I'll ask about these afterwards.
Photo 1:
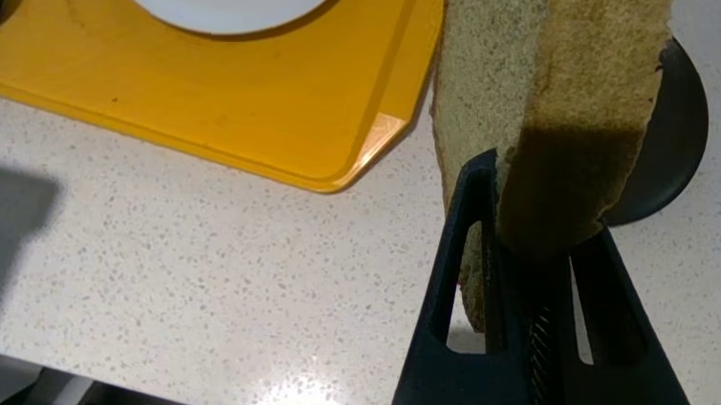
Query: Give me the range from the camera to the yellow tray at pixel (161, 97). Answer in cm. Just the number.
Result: 50.0
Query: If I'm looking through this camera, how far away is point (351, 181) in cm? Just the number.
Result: 46.9
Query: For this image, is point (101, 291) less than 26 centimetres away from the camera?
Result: no
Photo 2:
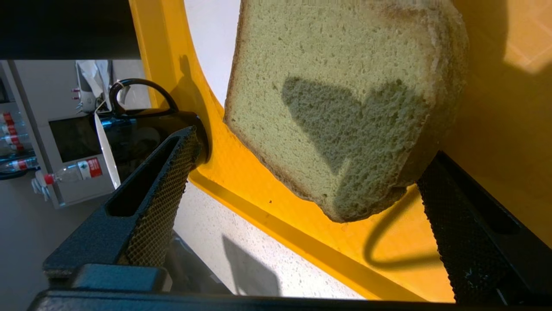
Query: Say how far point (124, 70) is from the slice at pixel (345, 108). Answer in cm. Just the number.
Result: 56.8
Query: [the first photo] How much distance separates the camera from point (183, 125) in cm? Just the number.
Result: 49.3
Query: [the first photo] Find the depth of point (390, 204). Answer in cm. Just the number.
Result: 47.3
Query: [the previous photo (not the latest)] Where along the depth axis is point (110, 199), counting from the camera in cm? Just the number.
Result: 48.3
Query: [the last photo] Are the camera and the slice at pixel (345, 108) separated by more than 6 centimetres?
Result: yes
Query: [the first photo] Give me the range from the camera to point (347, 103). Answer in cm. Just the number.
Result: 49.5
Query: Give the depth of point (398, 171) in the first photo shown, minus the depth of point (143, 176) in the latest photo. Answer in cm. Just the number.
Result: 39.2
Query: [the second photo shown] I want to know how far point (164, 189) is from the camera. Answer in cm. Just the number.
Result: 8.8
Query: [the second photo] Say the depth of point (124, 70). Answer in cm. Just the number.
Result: 54.7
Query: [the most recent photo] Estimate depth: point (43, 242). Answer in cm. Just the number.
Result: 161.7
